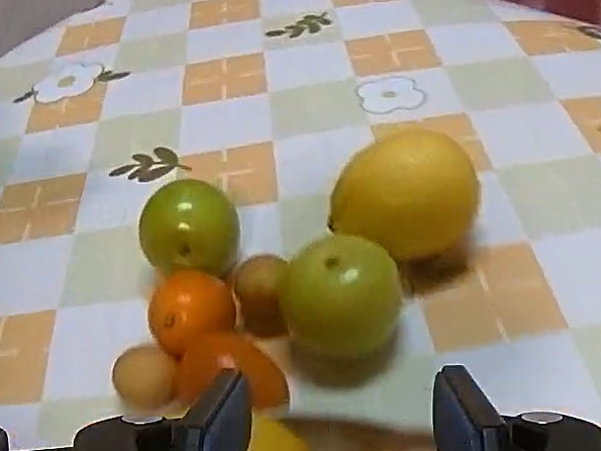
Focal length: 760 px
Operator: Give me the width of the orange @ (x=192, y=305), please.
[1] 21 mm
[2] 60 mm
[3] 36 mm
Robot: [3] 36 mm
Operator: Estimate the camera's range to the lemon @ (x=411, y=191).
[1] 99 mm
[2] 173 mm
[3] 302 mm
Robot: [3] 302 mm
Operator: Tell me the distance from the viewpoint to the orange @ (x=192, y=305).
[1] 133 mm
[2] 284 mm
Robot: [2] 284 mm
